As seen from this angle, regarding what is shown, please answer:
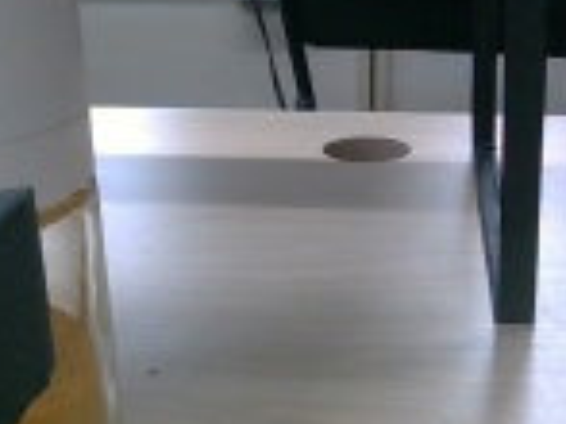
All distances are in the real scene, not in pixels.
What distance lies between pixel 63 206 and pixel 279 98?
1.486 meters

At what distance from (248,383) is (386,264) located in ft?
0.346

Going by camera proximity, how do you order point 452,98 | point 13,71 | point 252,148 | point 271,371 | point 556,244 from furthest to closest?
point 452,98 > point 252,148 > point 556,244 > point 271,371 > point 13,71

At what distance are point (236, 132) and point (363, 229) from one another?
0.622 feet

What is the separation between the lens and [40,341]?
9.5 centimetres

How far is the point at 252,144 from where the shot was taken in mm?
538

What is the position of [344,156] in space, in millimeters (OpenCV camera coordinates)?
(38, -34, 508)

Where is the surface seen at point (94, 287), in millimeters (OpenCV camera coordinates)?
(-44, 17, 204)

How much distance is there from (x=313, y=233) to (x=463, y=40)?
668mm

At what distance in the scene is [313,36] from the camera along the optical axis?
41.36 inches

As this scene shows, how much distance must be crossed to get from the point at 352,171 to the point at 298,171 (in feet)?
0.102

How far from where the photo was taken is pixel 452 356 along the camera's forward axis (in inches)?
11.38

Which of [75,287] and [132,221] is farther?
[132,221]

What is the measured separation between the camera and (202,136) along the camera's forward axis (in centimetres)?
56.0

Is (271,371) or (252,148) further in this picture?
(252,148)

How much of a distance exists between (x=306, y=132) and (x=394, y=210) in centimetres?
15.2

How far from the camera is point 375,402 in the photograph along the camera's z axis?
266 mm

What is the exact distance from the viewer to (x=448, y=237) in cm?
38.8

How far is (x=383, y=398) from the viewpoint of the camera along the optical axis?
10.51 inches

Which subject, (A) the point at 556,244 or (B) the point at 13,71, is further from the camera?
(A) the point at 556,244

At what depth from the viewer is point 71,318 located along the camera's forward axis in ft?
0.643

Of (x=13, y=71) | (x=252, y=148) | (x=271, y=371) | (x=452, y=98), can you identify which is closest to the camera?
(x=13, y=71)

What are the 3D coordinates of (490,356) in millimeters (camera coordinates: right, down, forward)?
(72, 50, 288)
